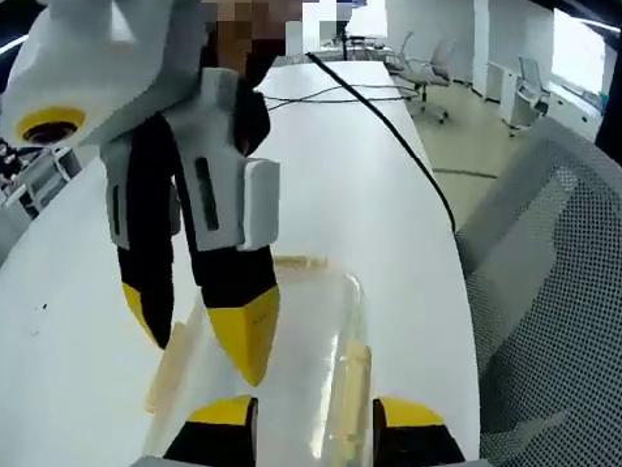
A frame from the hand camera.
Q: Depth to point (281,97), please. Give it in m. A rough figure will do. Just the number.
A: 0.84
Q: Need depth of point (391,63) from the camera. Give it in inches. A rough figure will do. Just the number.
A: 110
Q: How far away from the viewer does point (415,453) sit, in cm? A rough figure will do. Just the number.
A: 6
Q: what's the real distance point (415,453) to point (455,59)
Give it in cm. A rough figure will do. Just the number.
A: 543
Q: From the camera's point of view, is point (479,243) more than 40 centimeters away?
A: No
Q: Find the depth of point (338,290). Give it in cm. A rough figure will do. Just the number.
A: 25
